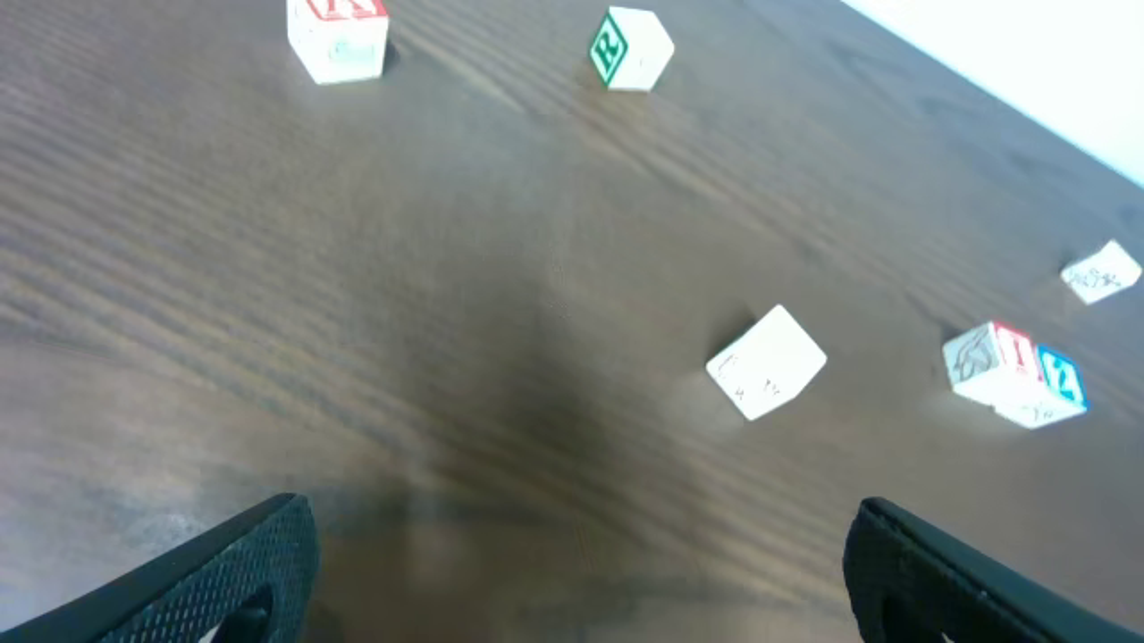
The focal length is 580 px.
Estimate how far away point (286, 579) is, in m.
0.087
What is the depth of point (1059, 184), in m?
0.513
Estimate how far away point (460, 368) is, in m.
0.209
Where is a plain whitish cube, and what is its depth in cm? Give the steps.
Pixel: (769, 363)
Endpoints: (729, 397), (806, 333)
Apparent size = √((806 − 729)² + (397 − 333)²) = 100 px
True size ≈ 4.1 cm
Distance = focal length × true size / apparent size = 580 × 4.1 / 100 = 23.8 cm
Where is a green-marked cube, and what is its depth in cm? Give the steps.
Pixel: (630, 50)
Endpoints: (597, 34), (664, 68)
Apparent size = √((664 − 597)² + (68 − 34)²) = 75 px
True size ≈ 4.1 cm
Distance = focal length × true size / apparent size = 580 × 4.1 / 75 = 31.7 cm
